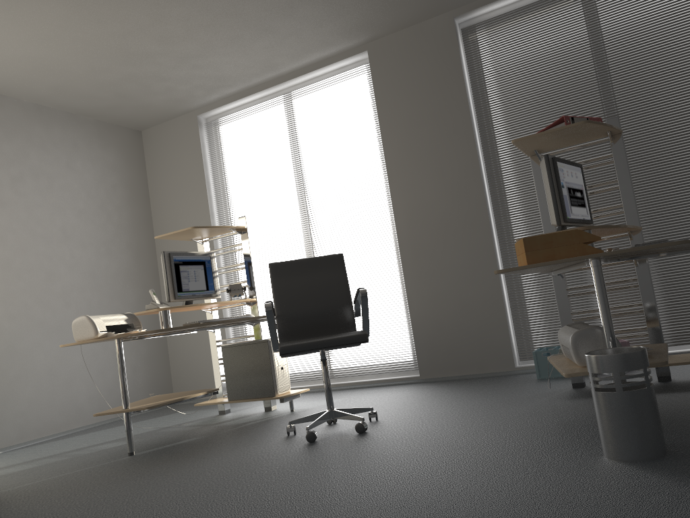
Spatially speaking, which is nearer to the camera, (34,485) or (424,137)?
(34,485)

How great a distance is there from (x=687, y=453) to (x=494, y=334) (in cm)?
268

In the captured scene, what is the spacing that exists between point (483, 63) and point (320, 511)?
394 centimetres

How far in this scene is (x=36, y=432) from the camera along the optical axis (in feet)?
16.2

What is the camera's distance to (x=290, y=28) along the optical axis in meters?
4.82

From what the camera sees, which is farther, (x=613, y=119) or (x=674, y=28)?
(x=674, y=28)

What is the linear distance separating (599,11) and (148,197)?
4.68 metres

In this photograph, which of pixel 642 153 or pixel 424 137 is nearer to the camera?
pixel 642 153

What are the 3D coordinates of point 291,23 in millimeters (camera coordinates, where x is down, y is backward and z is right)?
(-1867, -4737, -425)

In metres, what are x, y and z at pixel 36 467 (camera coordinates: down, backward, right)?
(1.30, -3.73, -1.93)

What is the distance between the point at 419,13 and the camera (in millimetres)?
4888

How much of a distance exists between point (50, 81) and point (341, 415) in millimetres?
3859

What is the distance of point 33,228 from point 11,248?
281 mm

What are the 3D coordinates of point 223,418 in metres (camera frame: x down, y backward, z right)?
(1.24, -4.67, -0.95)

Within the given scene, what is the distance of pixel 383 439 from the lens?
3008 millimetres

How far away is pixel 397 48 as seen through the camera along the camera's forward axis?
515cm

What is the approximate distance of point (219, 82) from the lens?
5.64 metres

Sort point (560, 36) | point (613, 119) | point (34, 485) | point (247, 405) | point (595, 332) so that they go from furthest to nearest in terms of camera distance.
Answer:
1. point (247, 405)
2. point (560, 36)
3. point (613, 119)
4. point (34, 485)
5. point (595, 332)

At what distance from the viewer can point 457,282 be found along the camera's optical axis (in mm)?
4871

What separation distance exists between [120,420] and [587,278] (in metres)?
4.29

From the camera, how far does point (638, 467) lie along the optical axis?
197 cm

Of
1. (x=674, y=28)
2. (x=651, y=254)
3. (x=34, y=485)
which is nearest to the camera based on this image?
(x=651, y=254)

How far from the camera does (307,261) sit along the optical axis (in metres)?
3.83
